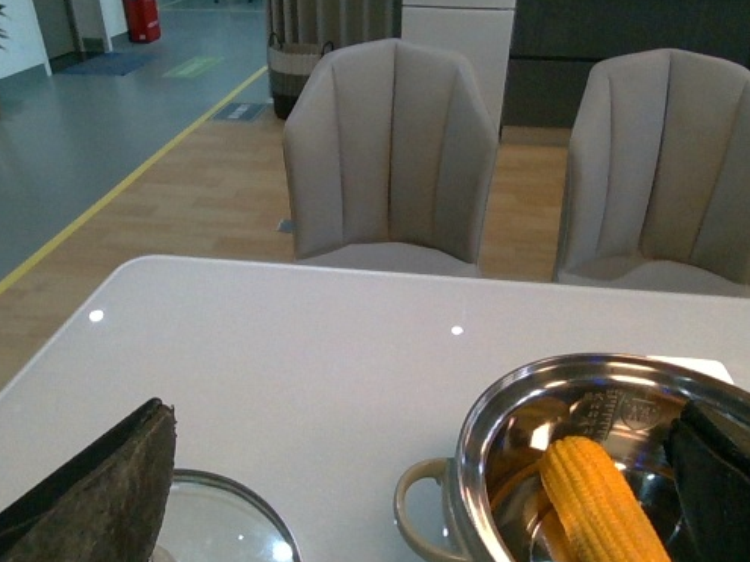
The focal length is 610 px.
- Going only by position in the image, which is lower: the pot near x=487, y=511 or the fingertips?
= The pot near x=487, y=511
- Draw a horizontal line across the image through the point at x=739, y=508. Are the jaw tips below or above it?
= Above
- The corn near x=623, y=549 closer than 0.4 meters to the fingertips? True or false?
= True
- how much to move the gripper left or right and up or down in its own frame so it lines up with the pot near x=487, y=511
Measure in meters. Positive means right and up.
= 0.059, -0.198
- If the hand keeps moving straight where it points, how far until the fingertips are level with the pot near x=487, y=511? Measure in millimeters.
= 148
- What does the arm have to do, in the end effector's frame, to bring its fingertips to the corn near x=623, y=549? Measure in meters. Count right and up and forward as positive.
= 0.145, -0.239, 0.154
